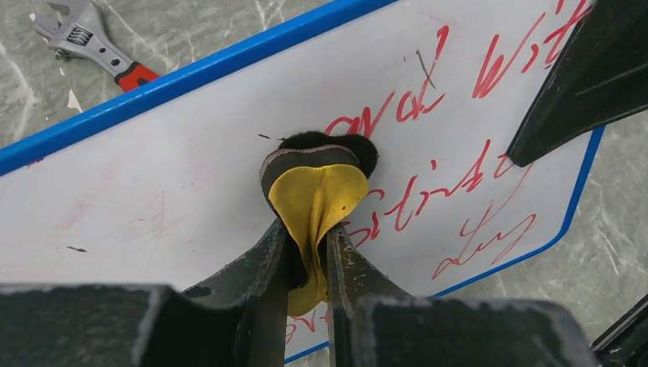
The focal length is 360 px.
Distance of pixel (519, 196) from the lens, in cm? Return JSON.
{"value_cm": 19}
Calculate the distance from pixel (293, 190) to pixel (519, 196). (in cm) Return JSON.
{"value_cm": 13}
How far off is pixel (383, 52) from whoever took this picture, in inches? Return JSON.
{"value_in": 5}
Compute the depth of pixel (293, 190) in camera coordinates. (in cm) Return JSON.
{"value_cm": 12}
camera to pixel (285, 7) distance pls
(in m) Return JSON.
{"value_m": 0.38}
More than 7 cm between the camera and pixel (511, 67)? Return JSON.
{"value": true}
